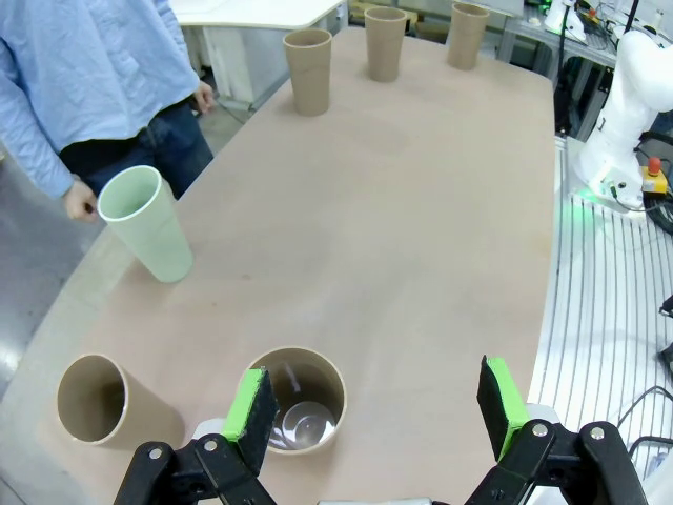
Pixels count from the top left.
Depth-wise, of pixel 616,258 and the brown cup seen at 300,400, the nearer is the brown cup seen at 300,400.
The estimated depth of pixel 213,465 from the camera is 8.3 centimetres.
Depth comparison of pixel 552,109 and pixel 312,208: the farther is pixel 552,109.
Pixel 185,87 has a depth from the camera of 73.3 centimetres.
